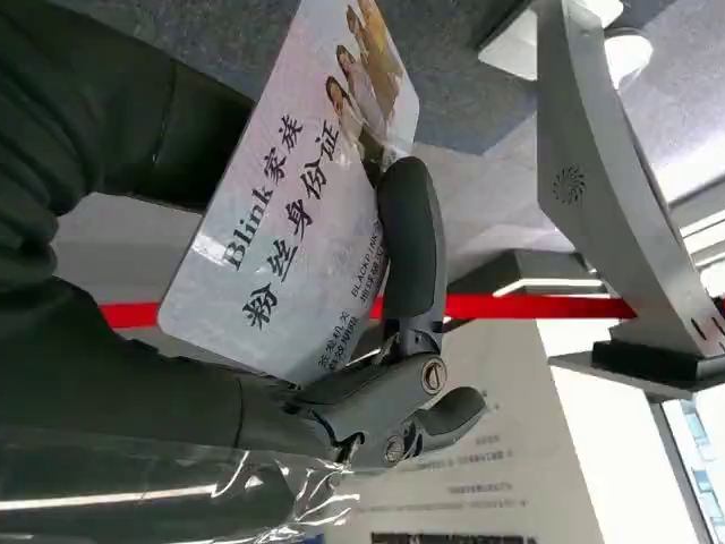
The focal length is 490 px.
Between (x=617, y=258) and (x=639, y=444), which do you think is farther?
(x=639, y=444)

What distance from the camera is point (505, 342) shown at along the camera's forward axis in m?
3.244

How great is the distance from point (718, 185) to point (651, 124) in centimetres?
124.1

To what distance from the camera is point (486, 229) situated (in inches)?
108.94

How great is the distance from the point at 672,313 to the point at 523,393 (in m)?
2.282

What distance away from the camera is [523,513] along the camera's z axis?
306.4cm

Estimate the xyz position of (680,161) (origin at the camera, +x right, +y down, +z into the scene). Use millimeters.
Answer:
(1661, -579, 2434)

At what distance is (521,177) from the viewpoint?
2.243 metres

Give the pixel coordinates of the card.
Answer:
[296,200]

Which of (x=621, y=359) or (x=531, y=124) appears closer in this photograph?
(x=621, y=359)

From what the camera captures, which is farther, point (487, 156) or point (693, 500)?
point (693, 500)

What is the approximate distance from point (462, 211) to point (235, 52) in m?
1.462

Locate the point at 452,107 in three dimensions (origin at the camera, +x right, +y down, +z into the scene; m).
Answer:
(0.310, -0.564, 1.660)

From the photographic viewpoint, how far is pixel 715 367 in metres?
0.903

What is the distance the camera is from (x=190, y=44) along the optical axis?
123.9 cm

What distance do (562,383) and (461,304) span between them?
2490 millimetres

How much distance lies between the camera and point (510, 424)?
10.415 ft

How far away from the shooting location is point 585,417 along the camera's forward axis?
2.974 metres
